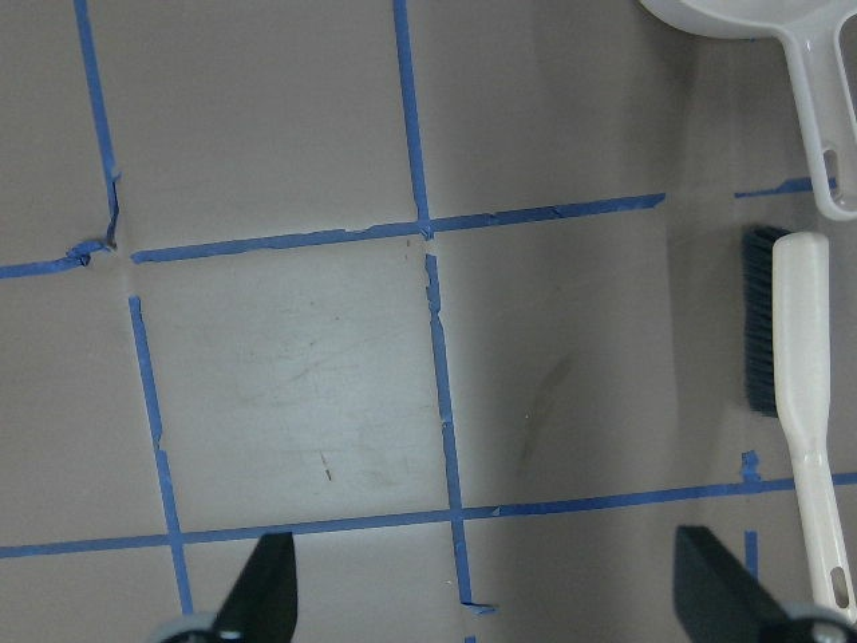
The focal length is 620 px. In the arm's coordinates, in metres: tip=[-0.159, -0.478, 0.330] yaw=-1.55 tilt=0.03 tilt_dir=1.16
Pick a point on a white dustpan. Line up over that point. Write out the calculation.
White dustpan: at (808, 26)
Spot straight below the gripper: (461, 352)
Gap right in the image ≈ 0.222 m
Gap up in the image ≈ 0.218 m
Image right, in the arm's axes = (cos(yaw), sin(yaw)) = (cos(-1.55), sin(-1.55)) = (0.021, -1.000)
Image up, in the arm's axes = (-sin(yaw), cos(yaw)) = (1.000, 0.021)
Move = gap right * image right + gap up * image up = 0.222 * (0.021, -1.000) + 0.218 * (1.000, 0.021) = (0.223, -0.217) m
Target = tip + move = (-0.159, -0.478) + (0.223, -0.217) = (0.064, -0.695) m
Distance to move = sqrt(0.223^2 + (-0.217)^2) = 0.311 m
Already lined up (within 0.02 m)? 0.311 >= 0.02, so no
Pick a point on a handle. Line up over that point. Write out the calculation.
Handle: at (813, 54)
Spot straight below the gripper: (461, 352)
Gap right in the image ≈ 0.225 m
Gap up in the image ≈ 0.200 m
Image right, in the arm's axes = (cos(yaw), sin(yaw)) = (cos(-1.55), sin(-1.55)) = (0.021, -1.000)
Image up, in the arm's axes = (-sin(yaw), cos(yaw)) = (1.000, 0.021)
Move = gap right * image right + gap up * image up = 0.225 * (0.021, -1.000) + 0.200 * (1.000, 0.021) = (0.205, -0.221) m
Target = tip + move = (-0.159, -0.478) + (0.205, -0.221) = (0.046, -0.699) m
Distance to move = sqrt(0.205^2 + (-0.221)^2) = 0.301 m
Already lined up (within 0.02 m)? 0.301 >= 0.02, so no
